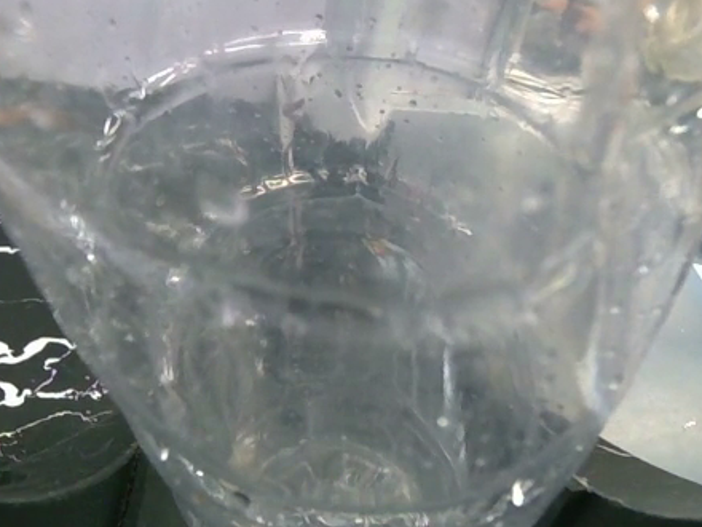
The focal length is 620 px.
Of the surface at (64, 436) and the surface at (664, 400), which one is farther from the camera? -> the surface at (664, 400)
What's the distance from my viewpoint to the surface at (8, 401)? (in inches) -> 18.3 in
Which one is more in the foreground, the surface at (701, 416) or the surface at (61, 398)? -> the surface at (61, 398)
